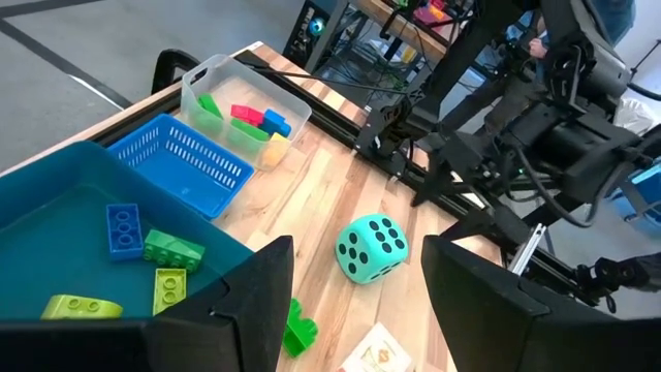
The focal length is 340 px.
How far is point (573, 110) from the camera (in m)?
0.340
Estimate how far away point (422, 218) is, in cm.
70.8
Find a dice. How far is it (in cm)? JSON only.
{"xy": [370, 246], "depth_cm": 47.0}
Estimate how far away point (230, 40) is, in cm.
240.1
